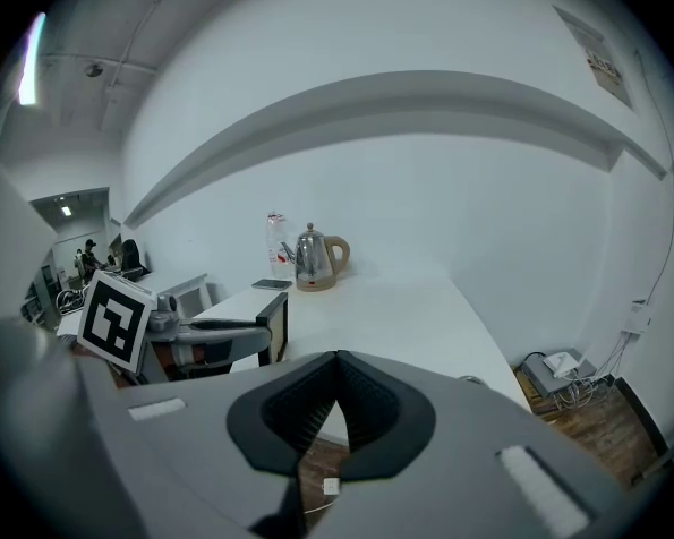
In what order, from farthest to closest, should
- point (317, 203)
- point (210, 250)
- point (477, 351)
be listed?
point (210, 250), point (317, 203), point (477, 351)

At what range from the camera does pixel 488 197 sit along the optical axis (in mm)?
466

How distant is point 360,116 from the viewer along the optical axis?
0.523 metres

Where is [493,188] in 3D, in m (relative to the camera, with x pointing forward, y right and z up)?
(0.449, 0.563, 0.293)

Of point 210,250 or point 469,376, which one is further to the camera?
point 210,250

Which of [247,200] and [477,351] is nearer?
[477,351]

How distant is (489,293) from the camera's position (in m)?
0.554

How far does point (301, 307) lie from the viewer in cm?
50.6

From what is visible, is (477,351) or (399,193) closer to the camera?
(477,351)

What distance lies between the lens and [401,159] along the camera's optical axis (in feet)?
1.751

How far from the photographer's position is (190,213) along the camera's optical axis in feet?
3.293

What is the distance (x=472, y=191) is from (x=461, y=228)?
0.459 ft

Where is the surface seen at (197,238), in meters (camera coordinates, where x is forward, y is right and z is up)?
(1.043, -1.016, 0.224)

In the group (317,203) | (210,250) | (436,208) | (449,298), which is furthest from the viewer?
(210,250)

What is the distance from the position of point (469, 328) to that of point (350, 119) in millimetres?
797

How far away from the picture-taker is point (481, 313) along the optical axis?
1.917 ft

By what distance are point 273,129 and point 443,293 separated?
984 mm

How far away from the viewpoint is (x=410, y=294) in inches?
20.23

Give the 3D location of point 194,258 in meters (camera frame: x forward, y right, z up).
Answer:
(1.128, -1.126, 0.082)

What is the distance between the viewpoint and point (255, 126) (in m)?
0.585

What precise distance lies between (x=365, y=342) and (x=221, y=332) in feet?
0.896

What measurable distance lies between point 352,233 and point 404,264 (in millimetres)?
242

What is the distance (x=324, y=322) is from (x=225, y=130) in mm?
896
